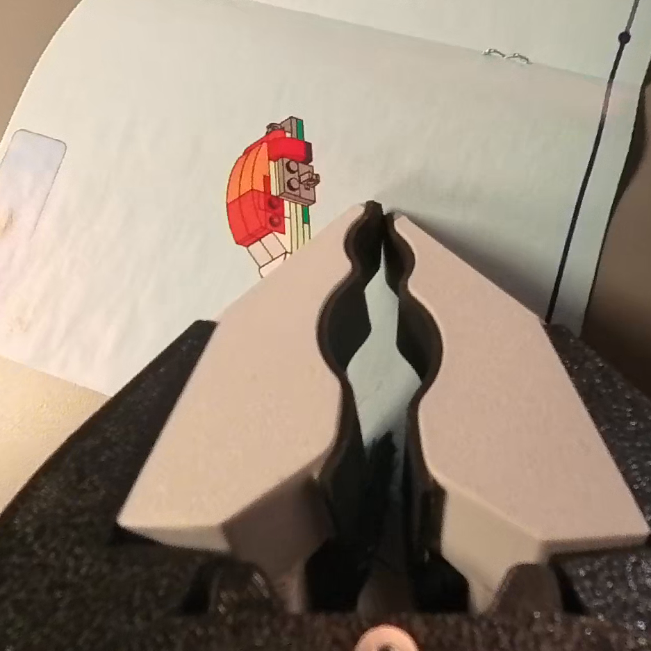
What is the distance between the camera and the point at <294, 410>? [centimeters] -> 8.2
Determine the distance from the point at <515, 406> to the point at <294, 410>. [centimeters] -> 3.2
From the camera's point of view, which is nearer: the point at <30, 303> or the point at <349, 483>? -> point at <349, 483>
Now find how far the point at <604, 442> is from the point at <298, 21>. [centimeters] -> 15.3
